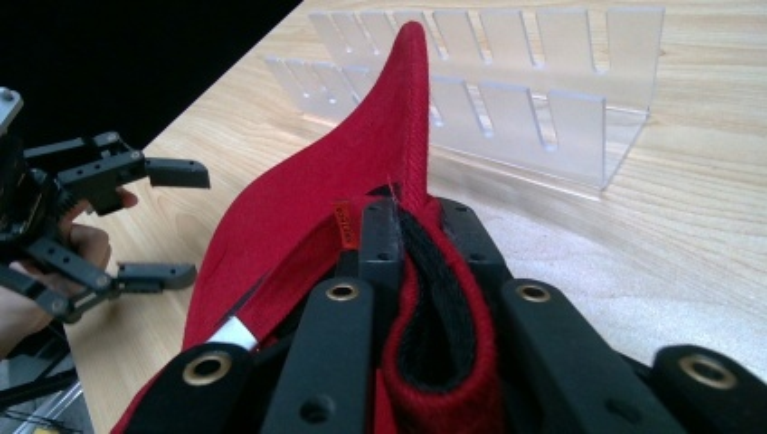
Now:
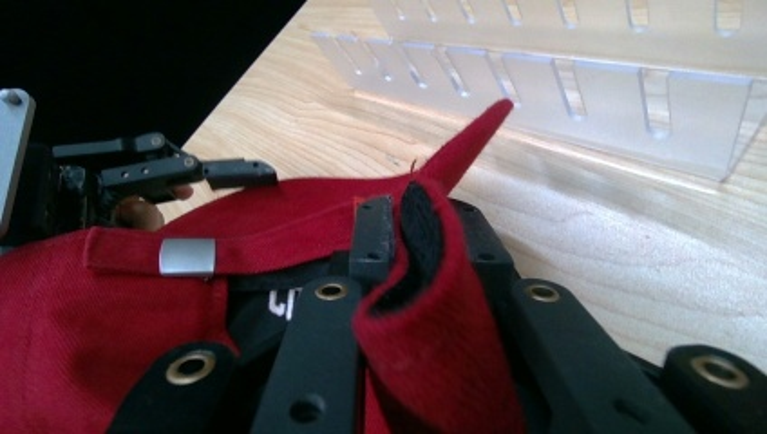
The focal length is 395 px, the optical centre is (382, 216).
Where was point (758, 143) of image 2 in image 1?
[629, 160]
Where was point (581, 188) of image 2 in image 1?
[494, 197]
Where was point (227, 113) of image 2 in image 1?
[179, 131]
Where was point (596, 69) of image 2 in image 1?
[496, 89]
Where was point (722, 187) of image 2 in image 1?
[602, 194]
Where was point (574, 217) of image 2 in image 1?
[487, 221]
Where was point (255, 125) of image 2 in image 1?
[206, 143]
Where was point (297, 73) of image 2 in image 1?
[251, 97]
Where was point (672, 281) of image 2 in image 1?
[562, 271]
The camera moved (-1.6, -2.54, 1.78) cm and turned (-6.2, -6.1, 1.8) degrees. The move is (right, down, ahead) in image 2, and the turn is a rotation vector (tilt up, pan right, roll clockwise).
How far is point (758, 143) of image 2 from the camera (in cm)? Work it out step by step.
Match in image 1: (629, 160)
Lens distortion: small
Corrected for the turn = (629, 160) rotated by (6.2, 6.1, -1.8) degrees = (696, 100)
Parallax in x = 696 - 758 = -62 px
Pixels from centre = 696 - 382 = 314 px
Depth = (focal length * move right - pixels from centre * move ahead) / parallax = (395 * (-1.6) - 314 * 1.78) / (-62) = (-632 - 558.92) / (-62) = -1190.92 / (-62) = 19.2 cm
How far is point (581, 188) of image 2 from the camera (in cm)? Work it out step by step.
Match in image 1: (494, 197)
Lens distortion: small
Corrected for the turn = (494, 197) rotated by (6.2, 6.1, -1.8) degrees = (541, 148)
Parallax in x = 541 - 581 = -40 px
Pixels from centre = 541 - 382 = 159 px
Depth = (focal length * move right - pixels from centre * move ahead) / parallax = (395 * (-1.6) - 159 * 1.78) / (-40) = (-632 - 283.02) / (-40) = -915.02 / (-40) = 22.9 cm
